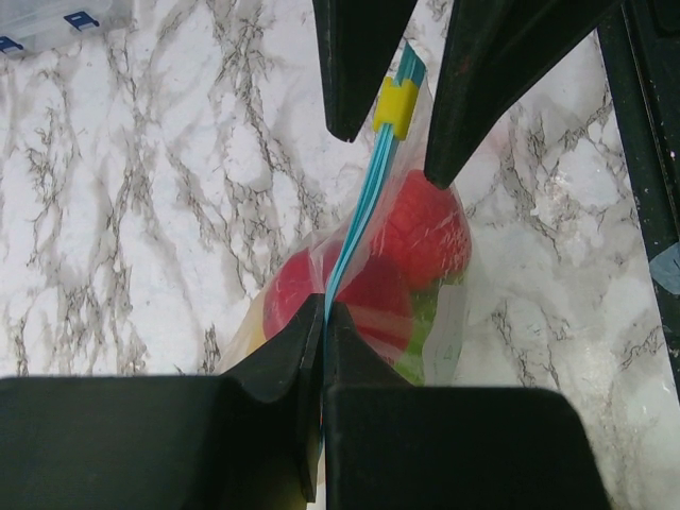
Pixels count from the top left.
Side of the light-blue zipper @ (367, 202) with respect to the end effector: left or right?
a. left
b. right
b. right
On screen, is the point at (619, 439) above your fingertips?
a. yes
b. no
b. no
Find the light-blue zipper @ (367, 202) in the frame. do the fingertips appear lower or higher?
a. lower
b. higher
a. lower
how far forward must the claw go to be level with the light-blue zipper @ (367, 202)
0.7 cm.
